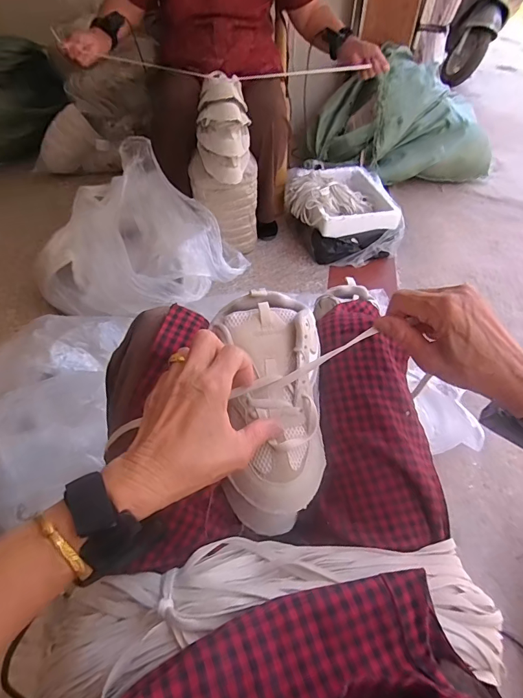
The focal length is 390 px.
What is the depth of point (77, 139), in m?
1.48
